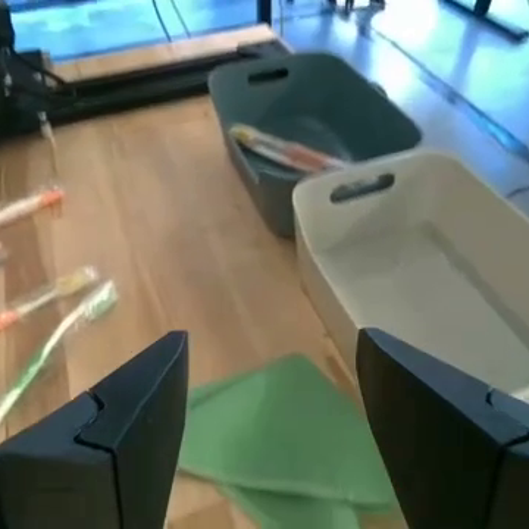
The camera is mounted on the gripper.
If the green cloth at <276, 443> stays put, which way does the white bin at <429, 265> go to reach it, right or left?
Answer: Left.
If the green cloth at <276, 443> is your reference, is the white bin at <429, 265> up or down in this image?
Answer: Up.
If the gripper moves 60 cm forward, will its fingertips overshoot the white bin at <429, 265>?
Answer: Yes.
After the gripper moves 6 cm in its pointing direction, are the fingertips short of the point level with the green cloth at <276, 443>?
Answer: Yes.
